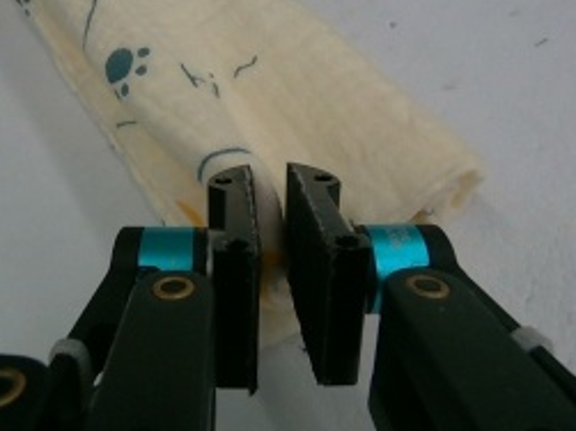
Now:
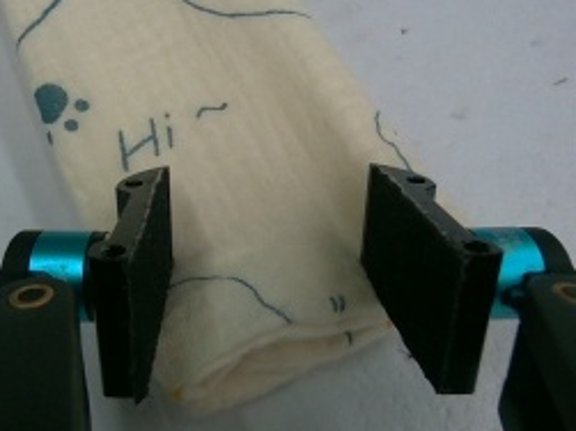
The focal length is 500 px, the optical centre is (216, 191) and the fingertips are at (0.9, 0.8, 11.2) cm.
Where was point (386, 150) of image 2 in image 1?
[387, 125]
